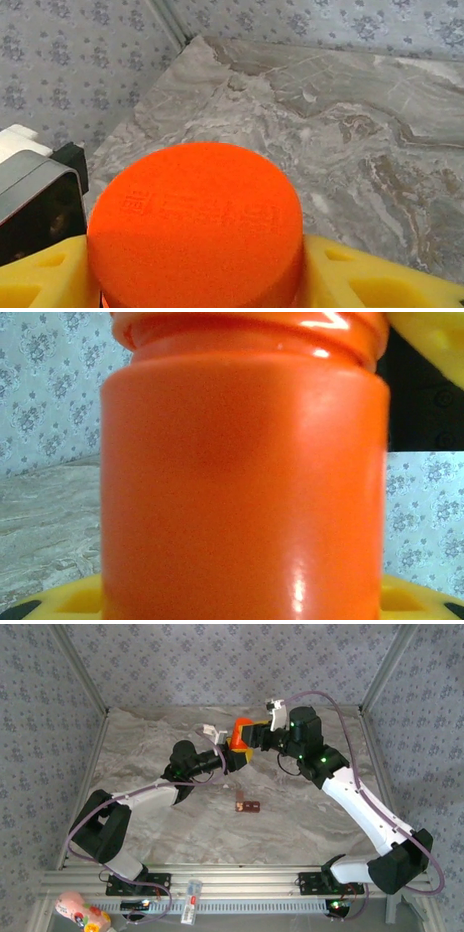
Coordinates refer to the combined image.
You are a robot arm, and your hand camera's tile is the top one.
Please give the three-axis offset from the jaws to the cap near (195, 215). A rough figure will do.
left 0 millimeters, up 12 millimeters, forward 2 millimeters

